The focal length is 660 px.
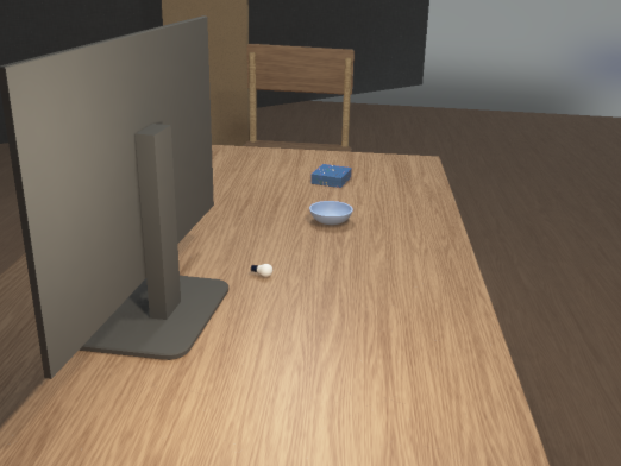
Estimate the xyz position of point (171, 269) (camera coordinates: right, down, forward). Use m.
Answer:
(-0.196, 0.051, 0.970)

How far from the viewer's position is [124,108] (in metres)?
0.834

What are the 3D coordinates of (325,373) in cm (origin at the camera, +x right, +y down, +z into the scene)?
(2.0, 18.3, 86.9)

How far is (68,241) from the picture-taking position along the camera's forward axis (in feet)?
2.426

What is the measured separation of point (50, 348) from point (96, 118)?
0.257 m

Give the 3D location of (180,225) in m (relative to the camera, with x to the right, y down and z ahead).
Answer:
(-0.202, -0.012, 1.059)

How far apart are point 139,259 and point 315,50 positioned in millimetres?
1857

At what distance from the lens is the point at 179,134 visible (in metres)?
1.017

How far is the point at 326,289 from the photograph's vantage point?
1.081 metres

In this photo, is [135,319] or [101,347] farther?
[135,319]

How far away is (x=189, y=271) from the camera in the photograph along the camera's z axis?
44.60 inches

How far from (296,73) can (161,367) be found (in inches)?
76.63

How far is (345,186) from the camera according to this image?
1550mm

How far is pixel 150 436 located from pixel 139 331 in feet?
0.695

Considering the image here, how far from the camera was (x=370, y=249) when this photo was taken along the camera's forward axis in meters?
1.228

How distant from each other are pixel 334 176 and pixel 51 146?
0.902m

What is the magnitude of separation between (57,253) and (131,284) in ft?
0.633

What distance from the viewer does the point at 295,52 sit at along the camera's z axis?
2.614 metres

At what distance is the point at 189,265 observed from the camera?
1.153 m
